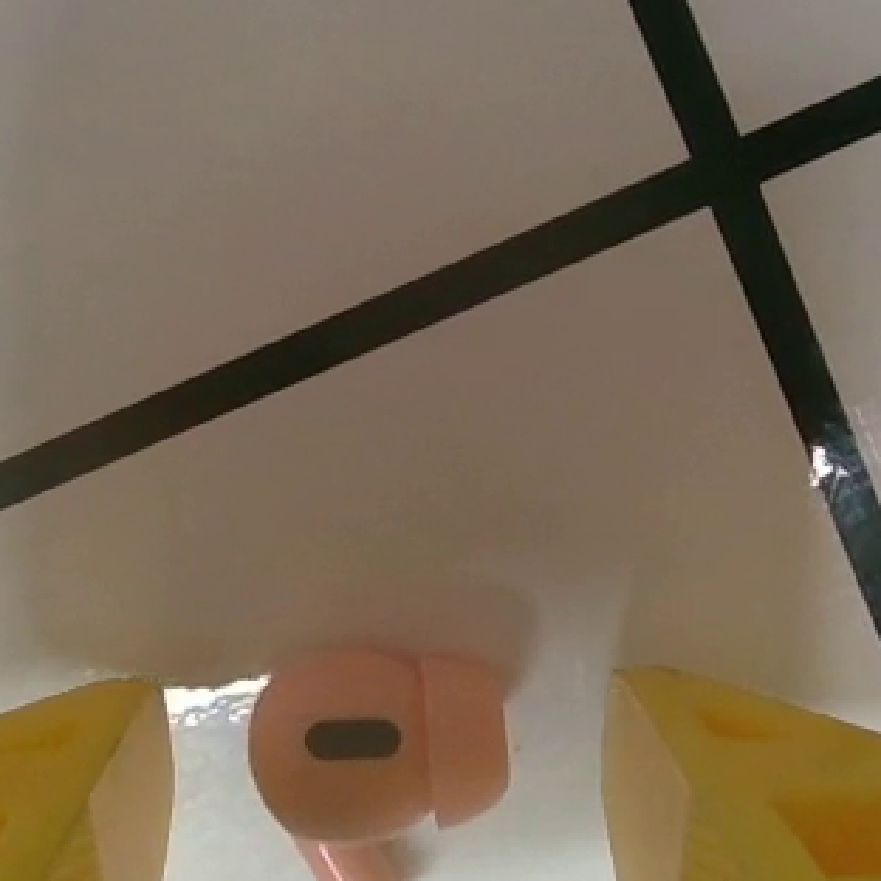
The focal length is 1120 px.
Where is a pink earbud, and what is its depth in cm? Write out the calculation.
Location: (354, 738)
Opposite edges: (266, 807), (489, 807)
Size in the image = 489 - 266 = 223 px
Real size ≈ 1.9 cm
Depth = focal length × real size / size in the image = 1120 × 1.9 / 223 = 9.5 cm
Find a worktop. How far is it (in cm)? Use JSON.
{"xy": [162, 52], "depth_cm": 8.5}
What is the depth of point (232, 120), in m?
0.086
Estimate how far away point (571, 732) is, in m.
0.100
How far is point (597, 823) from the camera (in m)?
0.103
